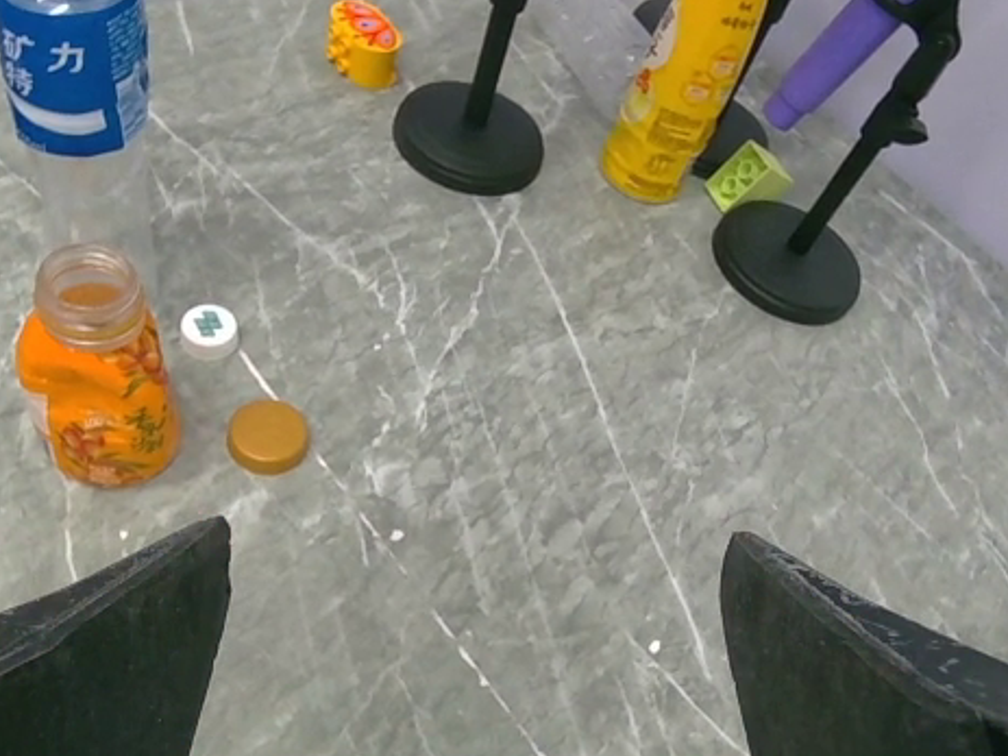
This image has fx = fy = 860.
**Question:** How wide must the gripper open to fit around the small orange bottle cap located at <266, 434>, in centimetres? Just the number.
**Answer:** 3.8

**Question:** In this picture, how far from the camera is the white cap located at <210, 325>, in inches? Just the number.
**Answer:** 18.0

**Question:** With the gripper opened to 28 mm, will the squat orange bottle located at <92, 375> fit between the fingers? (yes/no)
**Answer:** No.

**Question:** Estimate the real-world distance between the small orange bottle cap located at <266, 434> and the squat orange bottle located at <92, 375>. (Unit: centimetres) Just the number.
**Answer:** 10.1

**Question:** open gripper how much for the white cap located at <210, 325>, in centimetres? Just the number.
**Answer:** 2.9

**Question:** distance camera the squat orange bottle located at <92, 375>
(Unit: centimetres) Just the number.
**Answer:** 34.4

